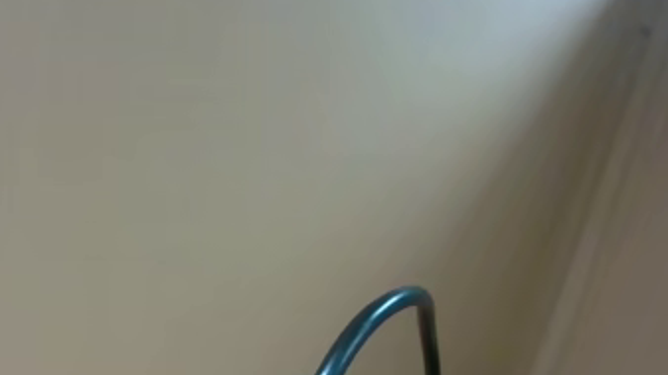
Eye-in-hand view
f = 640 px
Seen from the camera, of the spot at (91,58) and the spot at (629,70) the further one is the spot at (629,70).
The distance from the camera to the pale wall @ (56,192) is 503 millimetres.
In this image, the depth of the spot at (208,160) is roughly 578 millimetres.
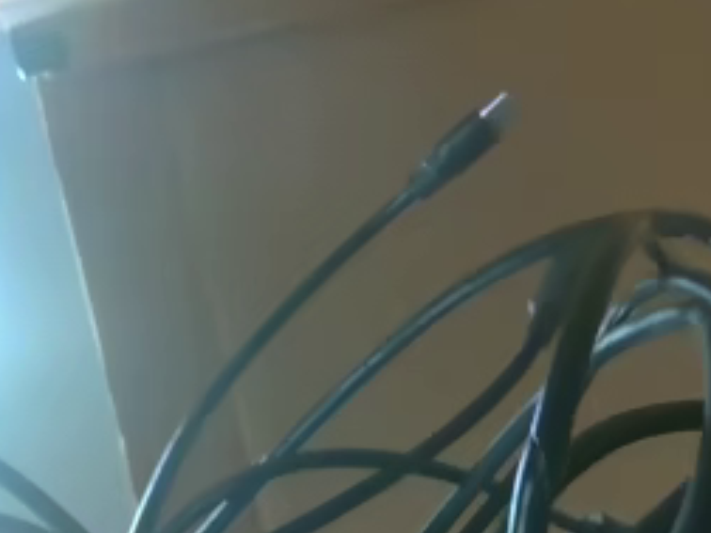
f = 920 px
Seen from the camera, of the spot at (213,145) and the spot at (40,444) the further one is the spot at (40,444).
The distance from the camera to the spot at (201,102) is 1010 millimetres.
In this image, the depth of the spot at (475,328) is roughly 940 millimetres.
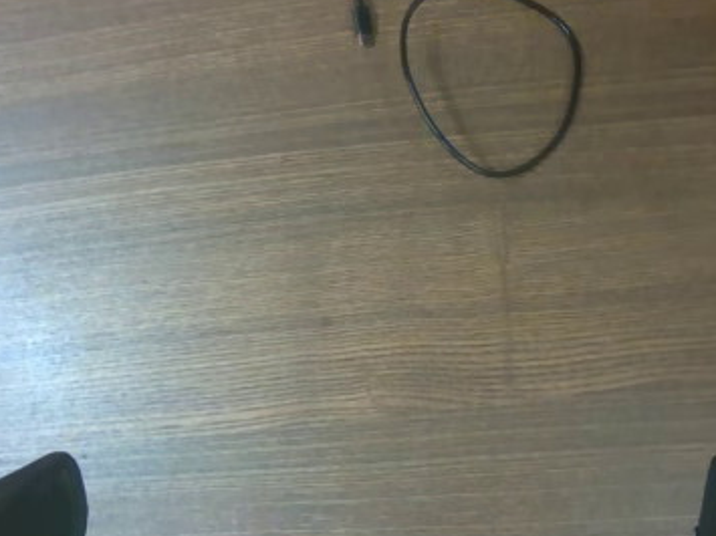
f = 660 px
The distance from the camera to the spot at (474,39) is 369 millimetres.
In this image, the depth of the spot at (126,327) is roughly 372 millimetres.
